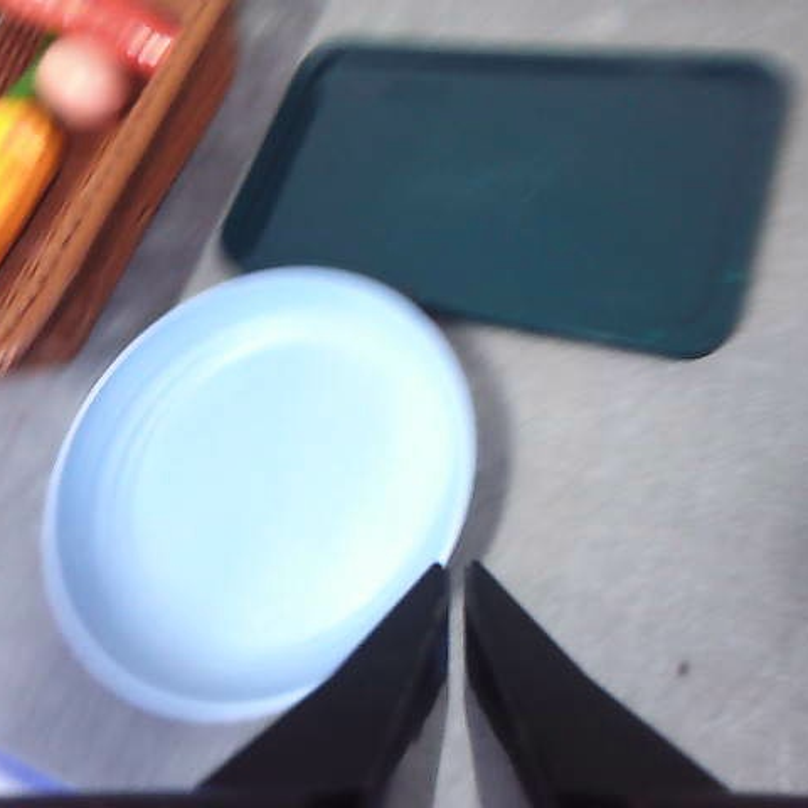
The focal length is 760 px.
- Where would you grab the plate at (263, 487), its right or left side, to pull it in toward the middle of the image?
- right
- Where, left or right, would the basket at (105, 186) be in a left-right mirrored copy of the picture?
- right
